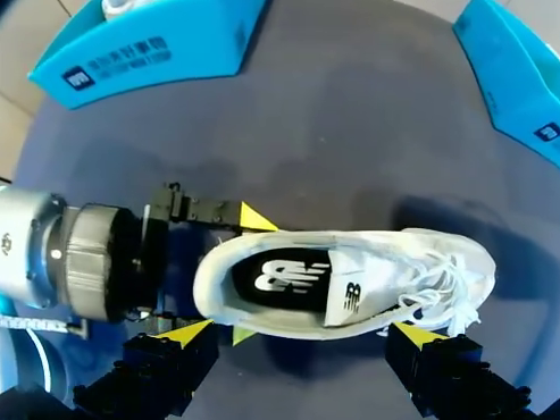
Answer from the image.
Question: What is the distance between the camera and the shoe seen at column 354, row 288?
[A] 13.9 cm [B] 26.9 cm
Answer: [A]

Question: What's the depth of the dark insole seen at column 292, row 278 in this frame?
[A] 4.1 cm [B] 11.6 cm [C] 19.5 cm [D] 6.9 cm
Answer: [C]

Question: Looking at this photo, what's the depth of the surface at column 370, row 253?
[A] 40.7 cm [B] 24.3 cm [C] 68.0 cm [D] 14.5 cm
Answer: [D]

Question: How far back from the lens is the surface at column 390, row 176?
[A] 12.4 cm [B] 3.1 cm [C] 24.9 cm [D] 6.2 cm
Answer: [C]

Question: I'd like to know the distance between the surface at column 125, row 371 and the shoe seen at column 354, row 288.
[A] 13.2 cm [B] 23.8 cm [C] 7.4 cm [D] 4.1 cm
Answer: [A]

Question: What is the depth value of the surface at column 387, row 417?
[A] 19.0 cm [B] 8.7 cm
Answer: [A]

